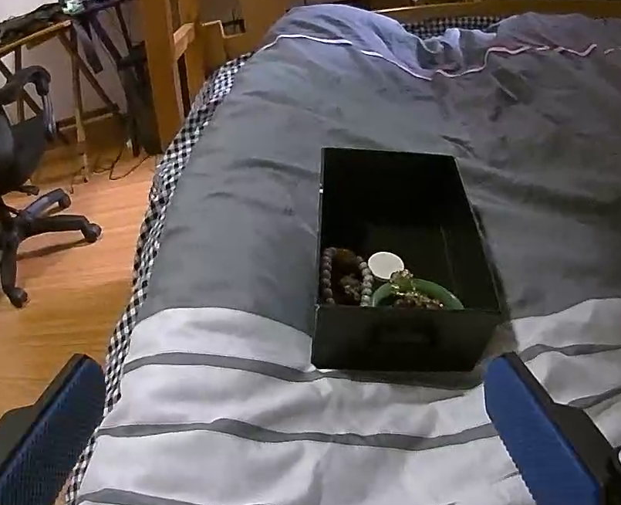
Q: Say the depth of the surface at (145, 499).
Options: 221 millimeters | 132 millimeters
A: 221 millimeters
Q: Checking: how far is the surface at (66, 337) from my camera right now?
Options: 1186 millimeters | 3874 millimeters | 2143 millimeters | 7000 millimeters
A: 1186 millimeters
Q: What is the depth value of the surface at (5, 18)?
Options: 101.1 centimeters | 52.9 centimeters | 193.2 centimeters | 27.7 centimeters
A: 193.2 centimeters
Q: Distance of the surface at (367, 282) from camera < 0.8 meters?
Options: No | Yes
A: Yes
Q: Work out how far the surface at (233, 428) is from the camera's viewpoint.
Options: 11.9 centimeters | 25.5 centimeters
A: 25.5 centimeters
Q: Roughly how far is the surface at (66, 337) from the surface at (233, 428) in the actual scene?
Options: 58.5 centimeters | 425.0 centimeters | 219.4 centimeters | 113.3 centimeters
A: 113.3 centimeters
